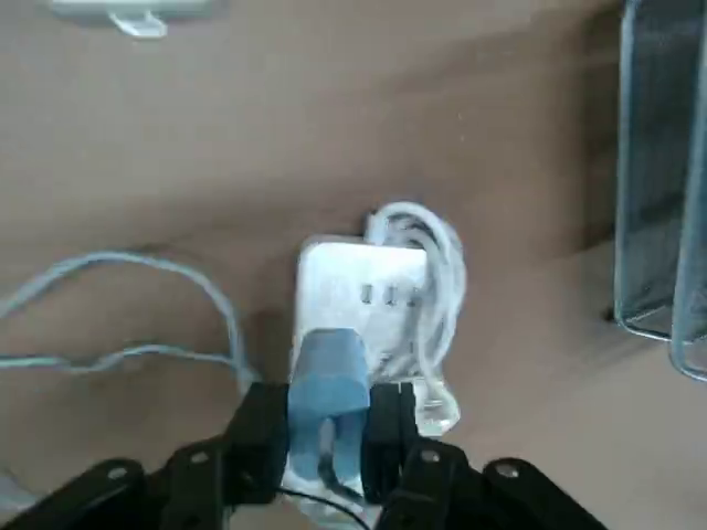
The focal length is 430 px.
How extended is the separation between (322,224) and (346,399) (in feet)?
0.509

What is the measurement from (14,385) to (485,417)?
13.29 inches

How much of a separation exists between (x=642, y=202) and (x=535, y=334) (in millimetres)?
131

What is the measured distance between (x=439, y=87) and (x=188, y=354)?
229 mm

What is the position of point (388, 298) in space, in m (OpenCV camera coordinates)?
(0.019, 0.017, 0.254)

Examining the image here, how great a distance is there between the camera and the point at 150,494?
0.311 ft

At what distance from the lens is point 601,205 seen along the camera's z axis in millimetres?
353

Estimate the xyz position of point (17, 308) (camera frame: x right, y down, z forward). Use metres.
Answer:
(-0.176, 0.020, 0.220)

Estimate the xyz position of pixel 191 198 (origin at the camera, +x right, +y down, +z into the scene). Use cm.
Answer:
(-9.2, -4.0, 23.6)

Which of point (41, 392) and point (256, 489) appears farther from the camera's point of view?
point (41, 392)

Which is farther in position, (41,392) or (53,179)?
(41,392)

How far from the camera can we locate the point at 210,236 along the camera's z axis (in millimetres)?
246

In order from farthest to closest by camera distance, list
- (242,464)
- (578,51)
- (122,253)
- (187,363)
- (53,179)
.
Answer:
(578,51) > (187,363) > (122,253) > (53,179) > (242,464)

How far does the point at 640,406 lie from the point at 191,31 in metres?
0.533

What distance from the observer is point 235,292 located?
0.853 ft

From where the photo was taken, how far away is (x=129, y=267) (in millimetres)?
234

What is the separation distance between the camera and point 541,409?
398 millimetres

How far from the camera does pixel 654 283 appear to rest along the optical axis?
342 millimetres

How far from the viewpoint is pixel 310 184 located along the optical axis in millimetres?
259

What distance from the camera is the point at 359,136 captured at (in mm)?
262

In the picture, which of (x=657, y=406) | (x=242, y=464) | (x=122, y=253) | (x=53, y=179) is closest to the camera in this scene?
(x=242, y=464)

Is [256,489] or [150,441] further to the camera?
[150,441]

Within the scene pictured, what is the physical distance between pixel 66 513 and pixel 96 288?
0.179 m
